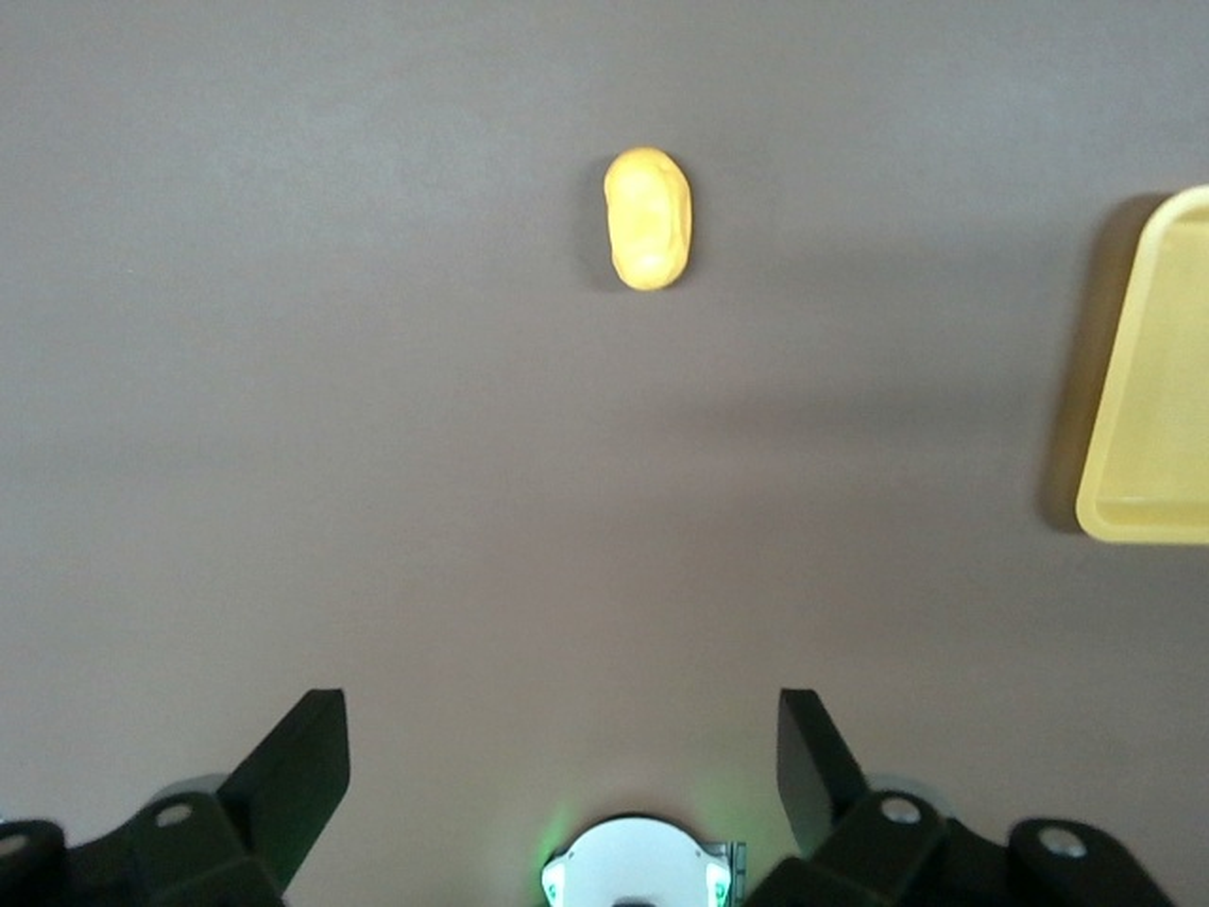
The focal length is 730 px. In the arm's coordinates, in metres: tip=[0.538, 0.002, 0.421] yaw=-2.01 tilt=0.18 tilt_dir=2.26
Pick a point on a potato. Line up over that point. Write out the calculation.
Potato: at (648, 220)
Where the gripper would land: (637, 408)
Offset right in the picture: about 0.012 m
Offset up in the picture: about 0.135 m
Picture right, in the arm's axes = (cos(yaw), sin(yaw)) = (cos(-2.01), sin(-2.01)) = (-0.425, -0.905)
Picture up, in the arm's axes = (-sin(yaw), cos(yaw)) = (0.905, -0.425)
Move = offset right * picture right + offset up * picture up = 0.012 * (-0.425, -0.905) + 0.135 * (0.905, -0.425) = (0.117, -0.068) m
New position = tip + move = (0.538, 0.002) + (0.117, -0.068) = (0.655, -0.066) m
Distance to move = sqrt(0.117^2 + (-0.068)^2) = 0.135 m
Lined up already (within 0.02 m)? 0.135 >= 0.02, so no
